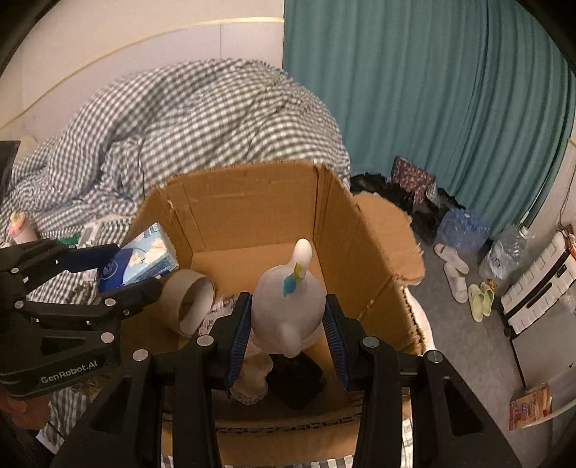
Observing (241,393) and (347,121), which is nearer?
(241,393)

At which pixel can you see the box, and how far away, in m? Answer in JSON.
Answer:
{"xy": [252, 202], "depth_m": 0.309}

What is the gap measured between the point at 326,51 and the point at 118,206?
4.220 feet

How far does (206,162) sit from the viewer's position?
39.4 cm

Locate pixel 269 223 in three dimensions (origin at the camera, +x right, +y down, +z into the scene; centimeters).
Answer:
(-2.9, -2.7, 33.9)

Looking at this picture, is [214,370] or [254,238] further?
[254,238]

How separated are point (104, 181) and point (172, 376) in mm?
578

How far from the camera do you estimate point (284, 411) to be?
0.19 m

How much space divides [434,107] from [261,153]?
162.7cm

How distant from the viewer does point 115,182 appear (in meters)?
0.38

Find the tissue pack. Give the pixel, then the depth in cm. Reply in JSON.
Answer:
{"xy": [144, 256], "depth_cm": 12.8}

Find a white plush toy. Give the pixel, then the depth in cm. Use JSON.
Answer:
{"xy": [286, 306], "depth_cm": 10.2}

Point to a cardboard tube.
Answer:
[189, 298]

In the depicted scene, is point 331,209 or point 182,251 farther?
point 182,251

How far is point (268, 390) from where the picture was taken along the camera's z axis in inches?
7.78

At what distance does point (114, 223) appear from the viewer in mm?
426

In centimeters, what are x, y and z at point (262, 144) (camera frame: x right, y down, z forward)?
(-5.0, -19.0, 40.8)

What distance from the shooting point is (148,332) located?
189 mm

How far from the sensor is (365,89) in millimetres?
1119

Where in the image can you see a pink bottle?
[19, 225]

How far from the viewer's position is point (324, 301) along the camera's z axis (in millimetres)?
111

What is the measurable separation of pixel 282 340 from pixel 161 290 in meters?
0.09
